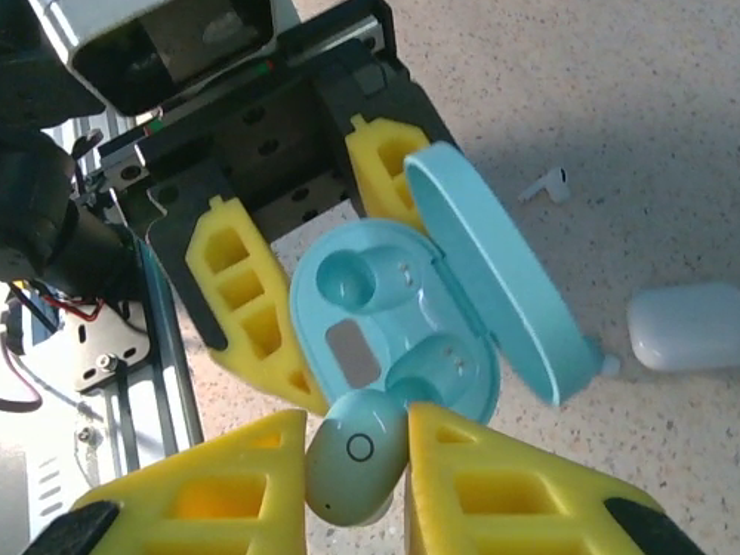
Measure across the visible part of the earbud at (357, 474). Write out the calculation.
Real span ≈ 1.9 cm
Endpoints: (357, 391), (357, 524)
Span in the image = 524 − 391 = 133 px
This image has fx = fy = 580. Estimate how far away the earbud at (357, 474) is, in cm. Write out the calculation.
Distance from the camera = focal length × real span ÷ span in the image = 580 × 1.9 ÷ 133 = 8.3 cm
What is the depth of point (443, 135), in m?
0.155
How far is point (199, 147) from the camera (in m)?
0.160
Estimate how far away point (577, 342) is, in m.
0.103
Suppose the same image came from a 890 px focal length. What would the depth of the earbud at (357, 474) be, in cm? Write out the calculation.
Distance from the camera = focal length × real span ÷ span in the image = 890 × 1.9 ÷ 133 = 12.7 cm
